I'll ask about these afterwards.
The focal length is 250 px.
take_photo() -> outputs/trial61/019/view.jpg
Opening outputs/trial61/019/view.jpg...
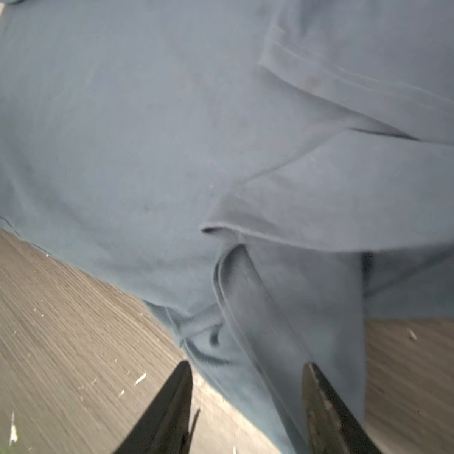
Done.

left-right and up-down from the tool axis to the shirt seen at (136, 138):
Left: 83mm / up: 58mm.
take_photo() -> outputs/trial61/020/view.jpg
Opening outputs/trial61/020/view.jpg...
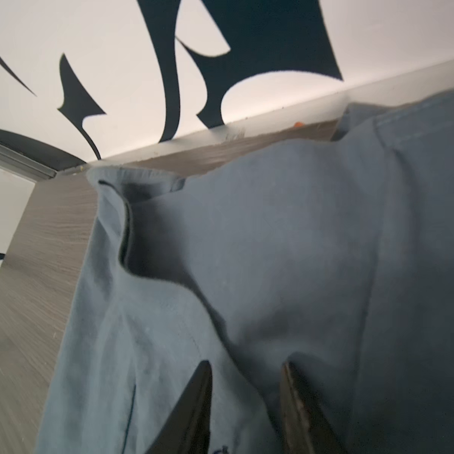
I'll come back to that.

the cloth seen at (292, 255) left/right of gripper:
Right.
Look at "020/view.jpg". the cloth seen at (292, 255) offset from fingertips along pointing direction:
29mm.
